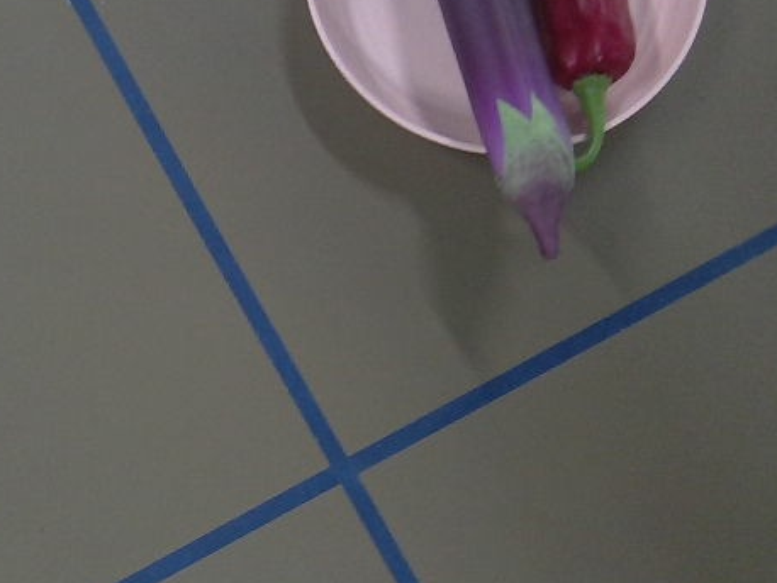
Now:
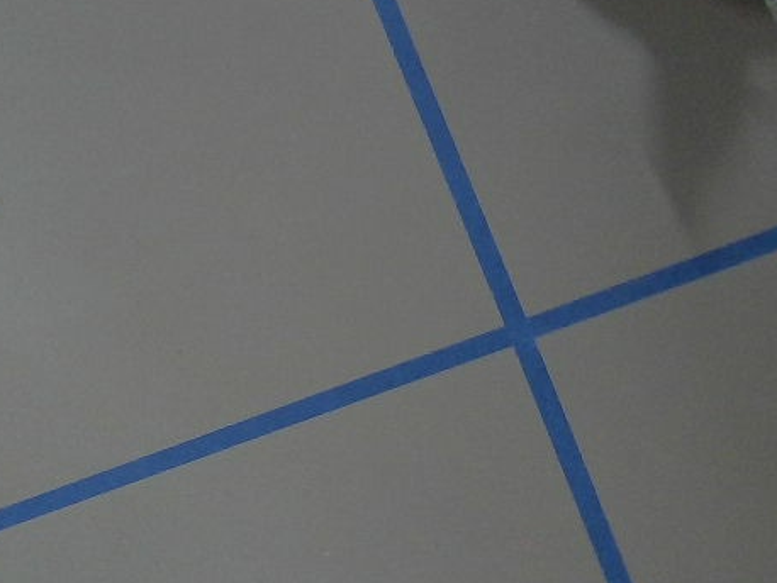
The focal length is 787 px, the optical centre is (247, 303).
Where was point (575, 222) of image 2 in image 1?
[378, 367]
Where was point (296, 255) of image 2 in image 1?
[137, 425]
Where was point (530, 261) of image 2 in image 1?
[344, 406]
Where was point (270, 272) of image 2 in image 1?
[115, 443]
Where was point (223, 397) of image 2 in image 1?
[85, 568]
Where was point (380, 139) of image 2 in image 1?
[200, 311]
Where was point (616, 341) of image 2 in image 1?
[427, 467]
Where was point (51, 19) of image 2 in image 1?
out of view
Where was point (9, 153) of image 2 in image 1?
out of view
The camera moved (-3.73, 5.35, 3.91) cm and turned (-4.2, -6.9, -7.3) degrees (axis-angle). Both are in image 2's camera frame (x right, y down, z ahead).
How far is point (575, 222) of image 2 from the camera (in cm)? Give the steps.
In image 1: (378, 367)
Lens distortion: small
With the camera's turn undone = (378, 367) rotated by (4.2, 6.9, 7.3) degrees = (471, 333)
Parallax in y = 333 - 222 = 111 px
Pixels from centre = 333 - 303 = 30 px
Depth = (focal length * move down - pixels from centre * move ahead) / parallax = (787 * 5.35 - 30 * 3.91) / 111 = (4210.45 - 117.3) / 111 = 4093.15 / 111 = 36.9 cm
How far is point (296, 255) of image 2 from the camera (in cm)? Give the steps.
In image 1: (137, 425)
Lens distortion: small
With the camera's turn undone = (137, 425) rotated by (4.2, 6.9, 7.3) degrees = (222, 357)
Parallax in y = 357 - 255 = 102 px
Pixels from centre = 357 - 303 = 54 px
Depth = (focal length * move down - pixels from centre * move ahead) / parallax = (787 * 5.35 - 54 * 3.91) / 102 = (4210.45 - 211.14) / 102 = 3999.31 / 102 = 39.2 cm
